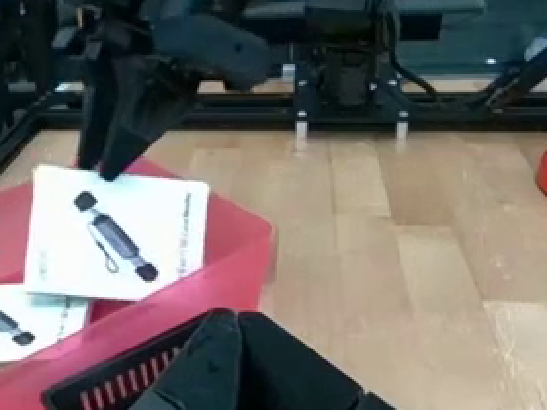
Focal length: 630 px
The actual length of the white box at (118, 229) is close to 11.7cm.
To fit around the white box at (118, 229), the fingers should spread 8.1cm.
